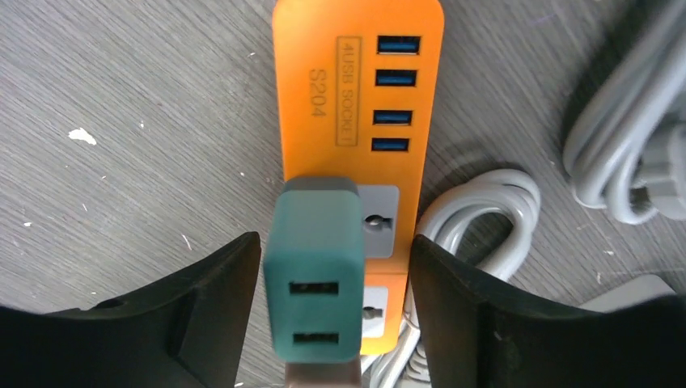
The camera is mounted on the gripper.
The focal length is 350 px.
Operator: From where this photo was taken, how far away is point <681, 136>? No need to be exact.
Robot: 5 inches
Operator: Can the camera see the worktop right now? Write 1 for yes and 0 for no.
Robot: 1
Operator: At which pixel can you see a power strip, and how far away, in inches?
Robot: <356, 81>, 4 inches
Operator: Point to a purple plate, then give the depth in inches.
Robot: This photo doesn't show any purple plate.
